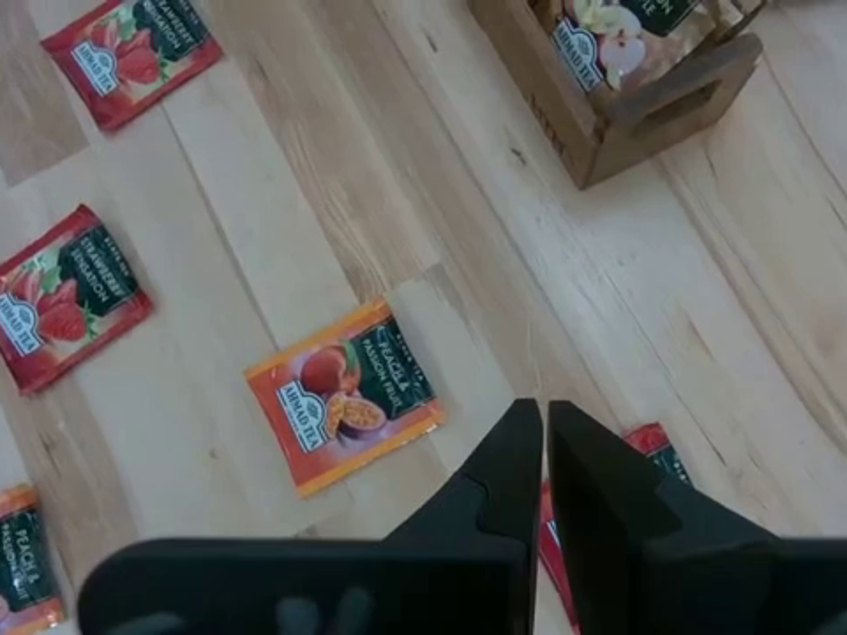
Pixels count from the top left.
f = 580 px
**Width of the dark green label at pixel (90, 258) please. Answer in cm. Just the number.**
2.5

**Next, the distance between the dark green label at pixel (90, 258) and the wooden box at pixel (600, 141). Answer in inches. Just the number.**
9.8

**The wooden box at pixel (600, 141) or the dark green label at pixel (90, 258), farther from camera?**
dark green label

